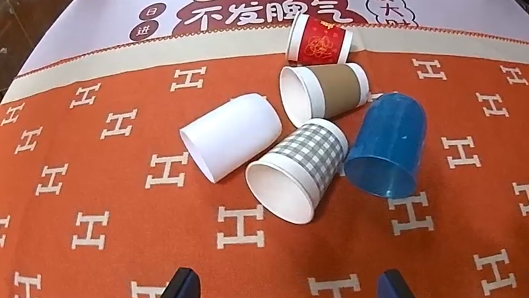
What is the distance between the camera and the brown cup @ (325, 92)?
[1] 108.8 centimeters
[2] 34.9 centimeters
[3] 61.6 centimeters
2
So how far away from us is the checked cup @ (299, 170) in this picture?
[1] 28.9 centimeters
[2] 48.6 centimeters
1
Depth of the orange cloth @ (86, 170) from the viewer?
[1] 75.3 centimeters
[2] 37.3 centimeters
2
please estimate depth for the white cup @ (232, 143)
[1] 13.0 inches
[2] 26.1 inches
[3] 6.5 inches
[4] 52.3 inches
1
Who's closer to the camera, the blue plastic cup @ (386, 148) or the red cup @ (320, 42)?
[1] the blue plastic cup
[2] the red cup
1
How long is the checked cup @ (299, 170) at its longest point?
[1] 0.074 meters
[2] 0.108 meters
2
